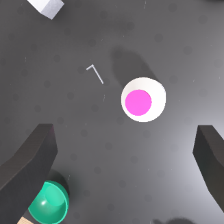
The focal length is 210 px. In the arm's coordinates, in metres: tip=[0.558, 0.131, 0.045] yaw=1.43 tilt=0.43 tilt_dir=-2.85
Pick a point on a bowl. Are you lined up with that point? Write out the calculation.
Bowl: at (50, 204)
Where the gripper would land: (145, 112)
Gap right in the picture ~ -0.221 m
Gap up in the picture ~ -0.230 m
Picture right, in the arm's axes = (cos(yaw), sin(yaw)) = (cos(1.43), sin(1.43)) = (0.140, 0.990)
Picture up, in the arm's axes = (-sin(yaw), cos(yaw)) = (-0.990, 0.140)
Move = gap right * picture right + gap up * picture up = -0.221 * (0.140, 0.990) + (-0.230) * (-0.990, 0.140) = (0.197, -0.251) m
Goal = tip + move = (0.558, 0.131) + (0.197, -0.251) = (0.755, -0.120) m
Distance to move = sqrt(0.197**2 + (-0.251)**2) = 0.319 m
Lined up (within 0.02 m)? 0.319 >= 0.02, so no
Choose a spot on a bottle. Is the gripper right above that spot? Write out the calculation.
Bottle: at (142, 99)
Where the gripper would land: (145, 112)
Gap right in the picture ~ -0.003 m
Gap up in the picture ~ 0.015 m
Picture right, in the arm's axes = (cos(yaw), sin(yaw)) = (cos(1.43), sin(1.43)) = (0.140, 0.990)
Picture up, in the arm's axes = (-sin(yaw), cos(yaw)) = (-0.990, 0.140)
Move = gap right * picture right + gap up * picture up = -0.003 * (0.140, 0.990) + 0.015 * (-0.990, 0.140) = (-0.015, -0.001) m
Goal = tip + move = (0.558, 0.131) + (-0.015, -0.001) = (0.543, 0.130) m
Distance to move = sqrt((-0.015)**2 + (-0.001)**2) = 0.015 m
Lined up (within 0.02 m)? 0.015 < 0.02, so yes
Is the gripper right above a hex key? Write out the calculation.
Hex key: at (96, 71)
Where the gripper would land: (145, 112)
Gap right in the picture ~ -0.114 m
Gap up in the picture ~ 0.058 m
Picture right, in the arm's axes = (cos(yaw), sin(yaw)) = (cos(1.43), sin(1.43)) = (0.140, 0.990)
Picture up, in the arm's axes = (-sin(yaw), cos(yaw)) = (-0.990, 0.140)
Move = gap right * picture right + gap up * picture up = -0.114 * (0.140, 0.990) + 0.058 * (-0.990, 0.140) = (-0.073, -0.105) m
Goal = tip + move = (0.558, 0.131) + (-0.073, -0.105) = (0.485, 0.026) m
Distance to move = sqrt((-0.073)**2 + (-0.105)**2) = 0.128 m
Lined up (within 0.02 m)? 0.128 >= 0.02, so no
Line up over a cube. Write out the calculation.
Cube: at (44, 0)
Where the gripper would land: (145, 112)
Gap right in the picture ~ -0.199 m
Gap up in the picture ~ 0.185 m
Picture right, in the arm's axes = (cos(yaw), sin(yaw)) = (cos(1.43), sin(1.43)) = (0.140, 0.990)
Picture up, in the arm's axes = (-sin(yaw), cos(yaw)) = (-0.990, 0.140)
Move = gap right * picture right + gap up * picture up = -0.199 * (0.140, 0.990) + 0.185 * (-0.990, 0.140) = (-0.211, -0.171) m
Goal = tip + move = (0.558, 0.131) + (-0.211, -0.171) = (0.347, -0.040) m
Distance to move = sqrt((-0.211)**2 + (-0.171)**2) = 0.272 m
Lined up before the move (within 0.02 m)? 0.272 >= 0.02, so no
